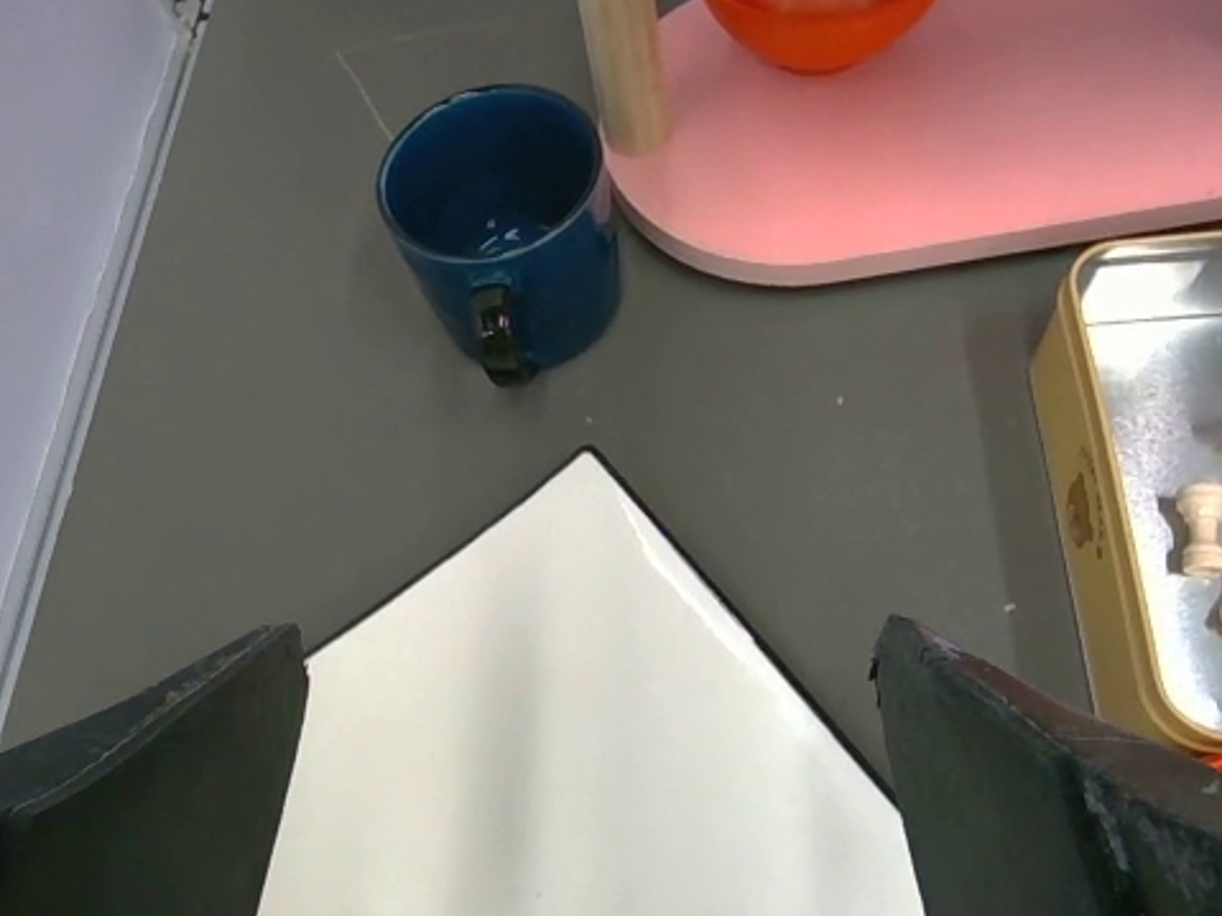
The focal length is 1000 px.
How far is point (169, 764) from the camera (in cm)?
10.3
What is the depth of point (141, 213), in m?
0.558
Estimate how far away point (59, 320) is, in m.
0.533
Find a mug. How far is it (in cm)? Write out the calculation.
Pixel: (498, 197)
Edge pixels: (452, 98), (580, 354)
Span in pixels = sqrt((580 - 452)**2 + (354 - 98)**2) = 286 px
Physical span ~ 11.5 cm
Distance = focal length * physical span / span in pixels = 1000 * 11.5 / 286 = 40.2 cm
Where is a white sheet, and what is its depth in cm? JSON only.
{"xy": [567, 901], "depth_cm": 33.6}
